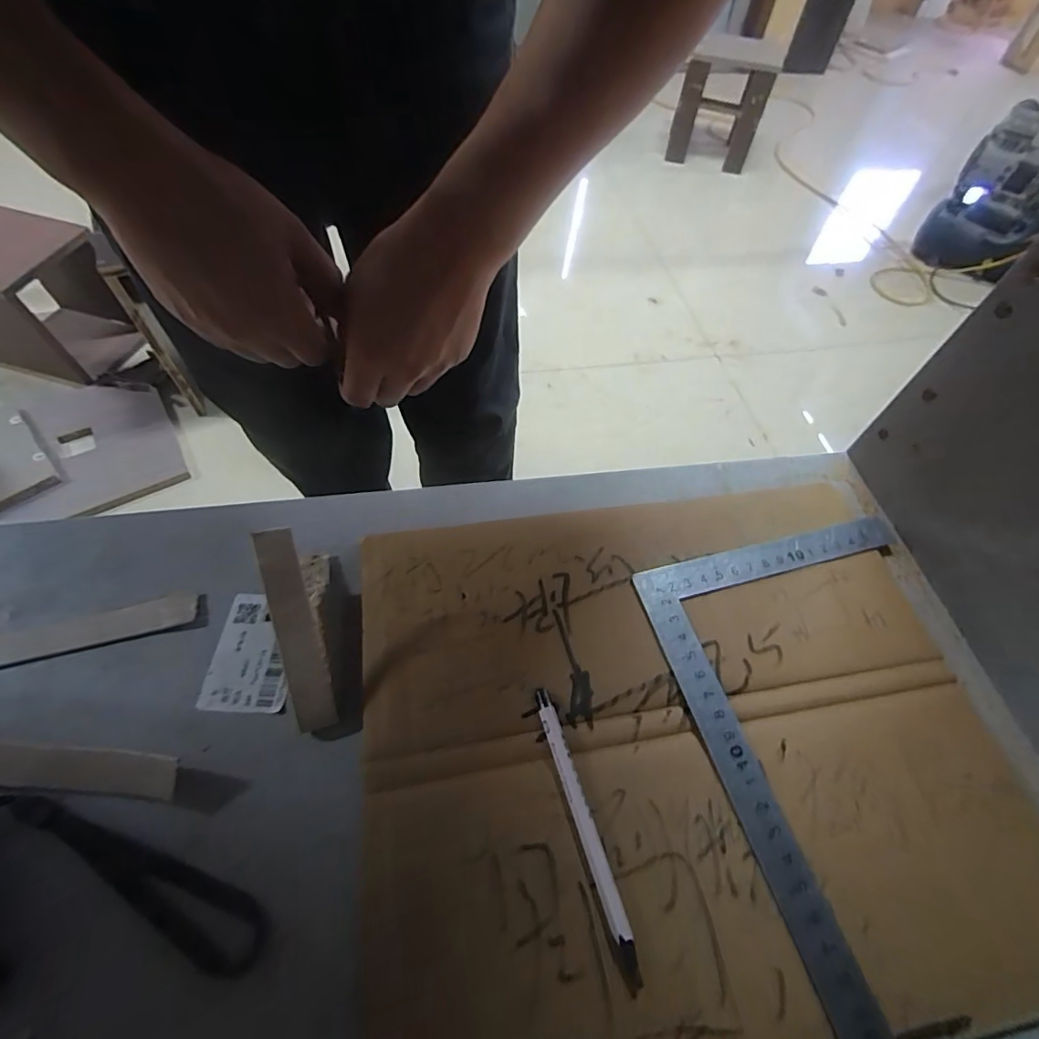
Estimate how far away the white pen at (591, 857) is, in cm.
21.7
